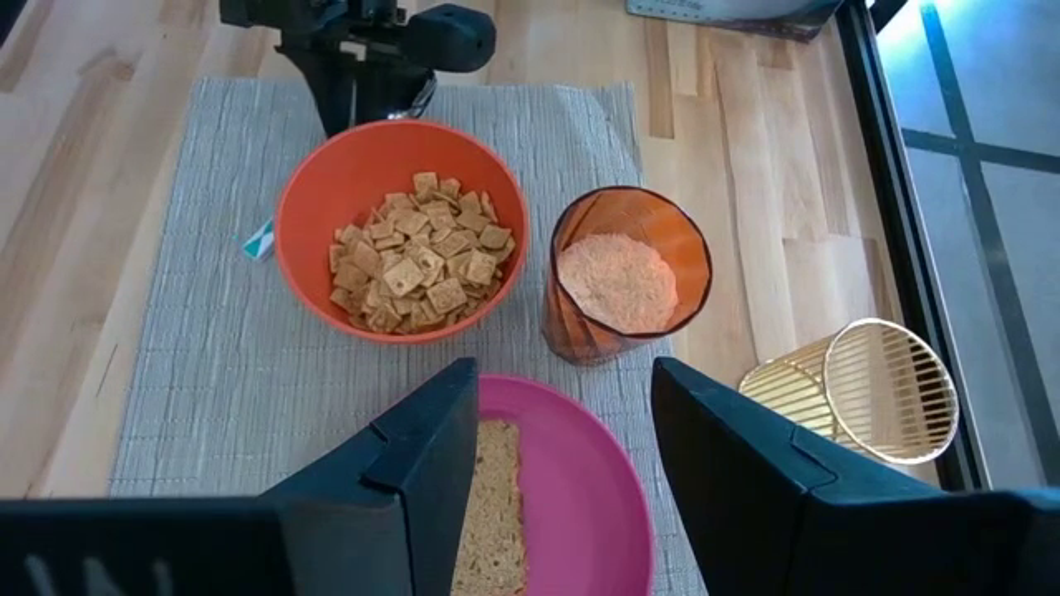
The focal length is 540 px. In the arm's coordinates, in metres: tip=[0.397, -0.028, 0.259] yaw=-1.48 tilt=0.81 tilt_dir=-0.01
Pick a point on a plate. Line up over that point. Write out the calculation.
Plate: pixel (587, 523)
Spot straight below the gripper: (503, 499)
Error right in the image ≈ 0.053 m
Error up in the image ≈ -0.013 m
Image right, in the arm's axes = (cos(yaw), sin(yaw)) = (cos(-1.48), sin(-1.48)) = (0.091, -0.996)
Image up, in the arm's axes = (-sin(yaw), cos(yaw)) = (0.996, 0.091)
Move = error right × image right + error up × image up = 0.053 × (0.091, -0.996) + (-0.013) × (0.996, 0.091) = (-0.008, -0.054) m
Target = tip + move = (0.397, -0.028) + (-0.008, -0.054) = (0.389, -0.082) m
Distance to move = √((-0.008)² + (-0.054)²) = 0.055 m
Already lined up (within 0.02 m)? 0.055 ≥ 0.02, so no
